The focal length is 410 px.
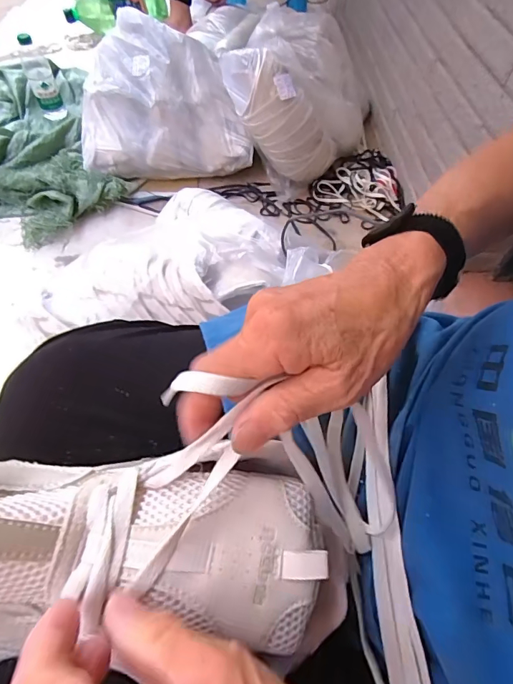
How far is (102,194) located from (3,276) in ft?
0.87

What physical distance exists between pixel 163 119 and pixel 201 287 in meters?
0.56

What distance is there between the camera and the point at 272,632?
0.22 metres

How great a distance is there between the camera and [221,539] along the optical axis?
22.1 centimetres

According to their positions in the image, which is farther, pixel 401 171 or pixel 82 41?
pixel 82 41

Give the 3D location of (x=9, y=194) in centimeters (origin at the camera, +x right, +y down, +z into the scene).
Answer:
(-57.0, -36.3, 97.1)

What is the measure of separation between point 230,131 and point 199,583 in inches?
38.15

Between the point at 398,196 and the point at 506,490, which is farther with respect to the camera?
the point at 398,196

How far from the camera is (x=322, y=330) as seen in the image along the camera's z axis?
187 millimetres

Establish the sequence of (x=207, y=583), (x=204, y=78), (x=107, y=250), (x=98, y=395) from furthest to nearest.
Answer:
(x=204, y=78)
(x=107, y=250)
(x=98, y=395)
(x=207, y=583)

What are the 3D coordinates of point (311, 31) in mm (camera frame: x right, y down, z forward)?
(140, -801, 892)

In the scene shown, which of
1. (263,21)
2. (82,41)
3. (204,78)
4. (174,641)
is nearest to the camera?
(174,641)

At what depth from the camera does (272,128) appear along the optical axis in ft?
2.85

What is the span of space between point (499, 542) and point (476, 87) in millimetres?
697

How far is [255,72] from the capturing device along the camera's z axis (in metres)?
0.83

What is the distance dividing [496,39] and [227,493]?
0.75 meters

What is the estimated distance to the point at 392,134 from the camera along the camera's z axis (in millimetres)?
988

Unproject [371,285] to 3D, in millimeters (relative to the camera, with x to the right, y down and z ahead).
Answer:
(59, -32, 201)

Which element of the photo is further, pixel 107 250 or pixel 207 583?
pixel 107 250

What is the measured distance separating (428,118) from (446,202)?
2.322 ft

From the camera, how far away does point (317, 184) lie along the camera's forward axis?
991 mm

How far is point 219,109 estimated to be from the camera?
3.101ft

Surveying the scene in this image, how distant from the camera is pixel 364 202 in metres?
0.97
